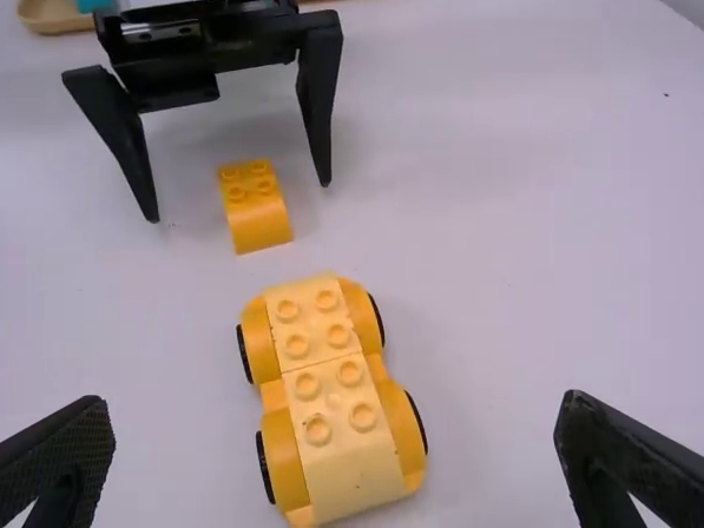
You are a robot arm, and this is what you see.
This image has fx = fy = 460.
(1) After a quarter turn clockwise of the image, which of the yellow-orange block seen at [252, 198] or the black wheel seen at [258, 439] lies closer to the left edge?
Solution: The black wheel
(2) Suppose a depth sensor's output is colored so far things are bright and near things are dark. Which of the black wheel or the yellow-orange block seen at [252, 198] shows up darker?
Solution: The black wheel
(3) If the camera may only move in a straight line, which of the black wheel or the yellow-orange block seen at [252, 198] is the shorter trip to bump?
Solution: The black wheel
(4) Annotating this image, I draw a line starting at the yellow-orange block seen at [252, 198] and ending at the gripper. Does it head right or left?
Solution: Right
